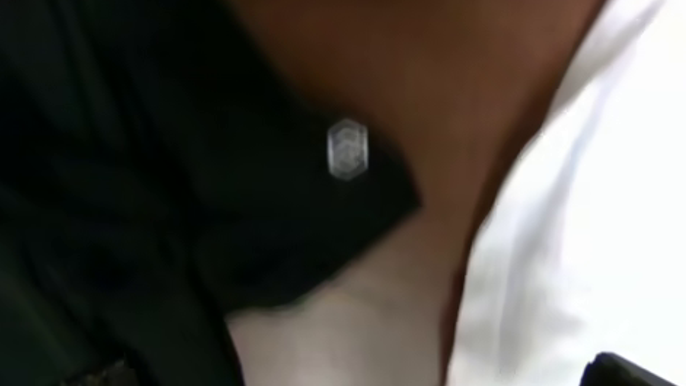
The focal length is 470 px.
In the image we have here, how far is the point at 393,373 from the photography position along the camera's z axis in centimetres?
22.4

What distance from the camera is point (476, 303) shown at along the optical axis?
222mm

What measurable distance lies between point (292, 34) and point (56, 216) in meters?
0.12

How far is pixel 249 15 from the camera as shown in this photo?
214mm

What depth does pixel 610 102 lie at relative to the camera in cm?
21.5

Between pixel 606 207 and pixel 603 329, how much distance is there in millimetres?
60

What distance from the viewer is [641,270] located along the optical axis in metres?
0.22

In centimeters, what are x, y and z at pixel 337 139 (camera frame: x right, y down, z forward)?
(-0.2, -2.3, 20.4)

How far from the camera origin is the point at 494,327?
223 mm

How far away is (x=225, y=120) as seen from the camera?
0.670 ft

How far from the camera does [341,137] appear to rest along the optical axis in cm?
20.4

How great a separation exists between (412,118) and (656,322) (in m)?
0.15

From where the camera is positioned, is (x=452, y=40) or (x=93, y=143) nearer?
(x=93, y=143)

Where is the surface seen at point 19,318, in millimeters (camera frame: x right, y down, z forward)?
(-134, 52, 198)

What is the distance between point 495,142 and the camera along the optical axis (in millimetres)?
217

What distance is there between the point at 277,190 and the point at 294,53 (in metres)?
0.06

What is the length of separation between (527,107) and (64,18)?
0.20 meters

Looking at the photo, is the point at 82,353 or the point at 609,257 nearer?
the point at 82,353

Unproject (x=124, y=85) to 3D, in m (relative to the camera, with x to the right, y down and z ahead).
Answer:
(-0.090, -0.044, 0.199)

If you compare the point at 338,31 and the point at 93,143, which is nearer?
the point at 93,143

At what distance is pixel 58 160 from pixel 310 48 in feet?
0.37
